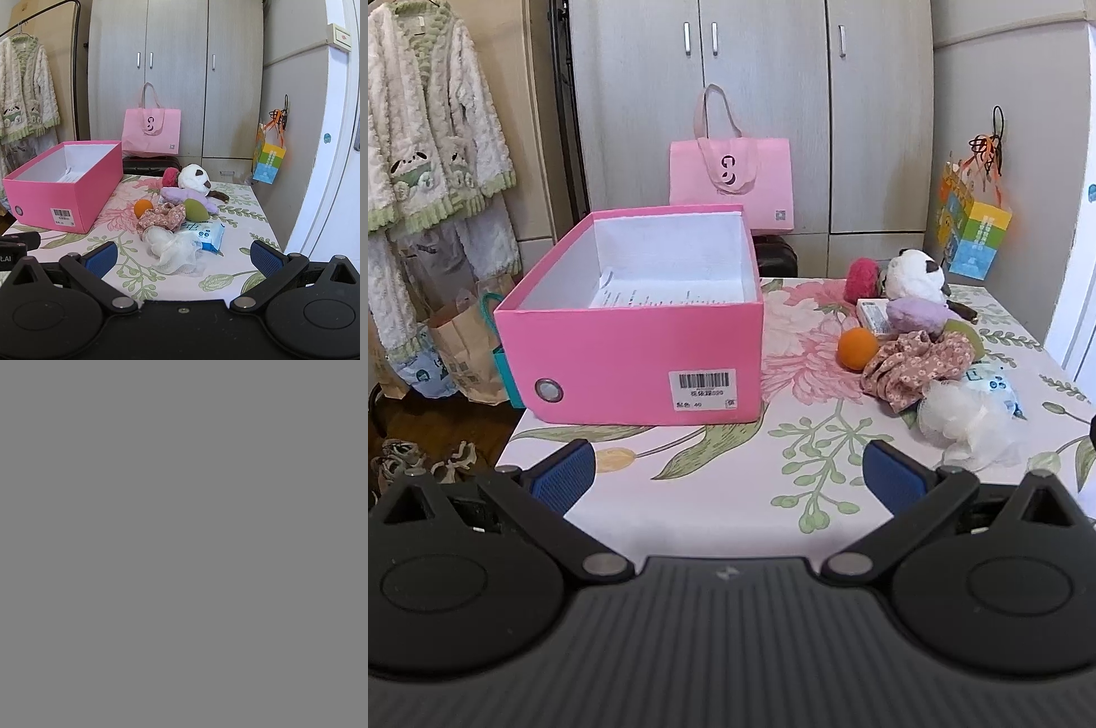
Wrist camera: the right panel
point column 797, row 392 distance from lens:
37 cm
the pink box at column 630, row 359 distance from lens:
30 cm
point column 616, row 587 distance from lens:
5 cm
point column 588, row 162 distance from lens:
101 cm
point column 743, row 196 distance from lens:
99 cm
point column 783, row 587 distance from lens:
5 cm
